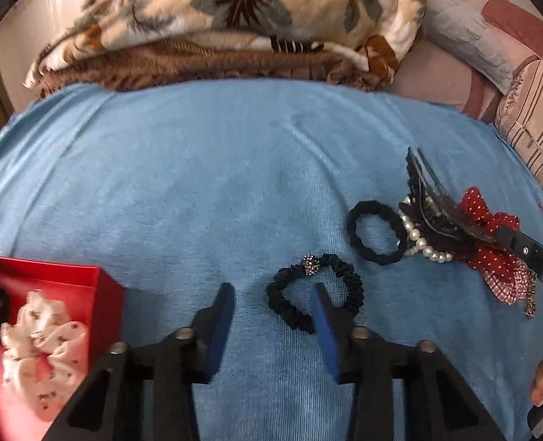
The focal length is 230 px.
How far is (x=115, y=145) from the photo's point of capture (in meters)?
0.21

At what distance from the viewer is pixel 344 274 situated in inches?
5.58

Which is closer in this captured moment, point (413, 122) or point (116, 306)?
point (116, 306)

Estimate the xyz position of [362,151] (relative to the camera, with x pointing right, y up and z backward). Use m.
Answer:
(0.096, 0.074, -0.222)

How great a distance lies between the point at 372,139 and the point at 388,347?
0.764ft

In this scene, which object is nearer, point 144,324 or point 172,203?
point 144,324

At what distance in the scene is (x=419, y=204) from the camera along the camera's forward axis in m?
0.15

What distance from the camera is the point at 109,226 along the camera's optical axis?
0.15m

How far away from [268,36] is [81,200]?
0.33 metres

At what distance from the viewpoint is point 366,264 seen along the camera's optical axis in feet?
0.50

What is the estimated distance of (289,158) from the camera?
20.6 centimetres

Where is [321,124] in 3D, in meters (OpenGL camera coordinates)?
(0.057, 0.111, -0.243)

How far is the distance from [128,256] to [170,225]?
0.04 meters

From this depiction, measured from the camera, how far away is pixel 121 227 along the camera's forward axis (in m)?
0.15

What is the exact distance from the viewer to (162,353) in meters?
0.06

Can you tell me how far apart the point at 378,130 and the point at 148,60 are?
1.244 feet

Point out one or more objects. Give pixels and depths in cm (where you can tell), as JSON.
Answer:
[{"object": "folded floral blanket", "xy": [238, 29]}, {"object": "blue cloth", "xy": [201, 185], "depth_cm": 18.2}, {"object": "white spotted scrunchie", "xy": [48, 353]}, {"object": "red box", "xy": [69, 278]}, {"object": "pearl string", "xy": [422, 243]}, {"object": "beaded ball", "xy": [310, 265], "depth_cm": 14.4}]
